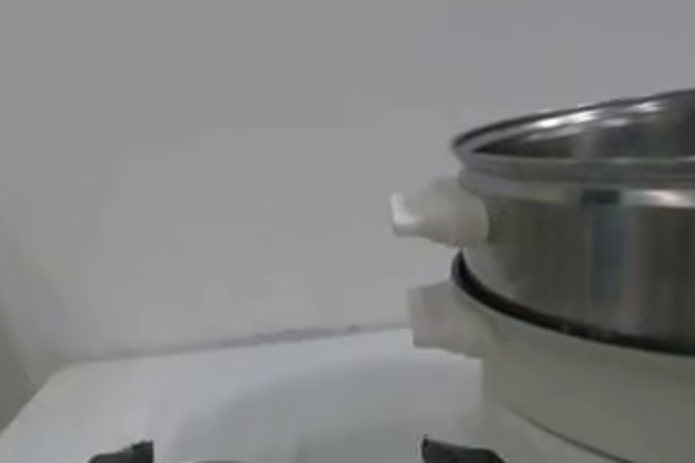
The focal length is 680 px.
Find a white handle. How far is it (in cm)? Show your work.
Pixel: (439, 212)
Edge pixels: (391, 212), (486, 212)
Size in pixels = 486 - 391 = 95 px
Actual size ≈ 4.5 cm
Depth = focal length * actual size / size in pixels = 680 * 4.5 / 95 = 32.2 cm
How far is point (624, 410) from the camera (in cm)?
26.4
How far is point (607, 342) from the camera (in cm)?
25.8
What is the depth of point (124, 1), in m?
0.64
